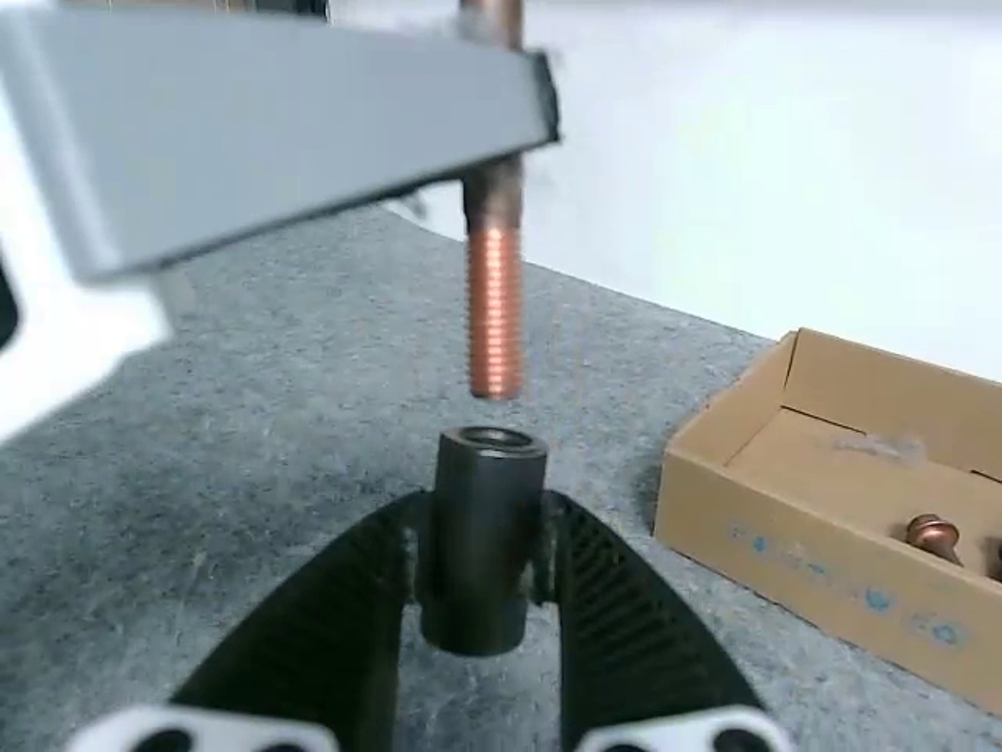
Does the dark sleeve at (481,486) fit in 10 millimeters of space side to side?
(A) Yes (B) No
(B)

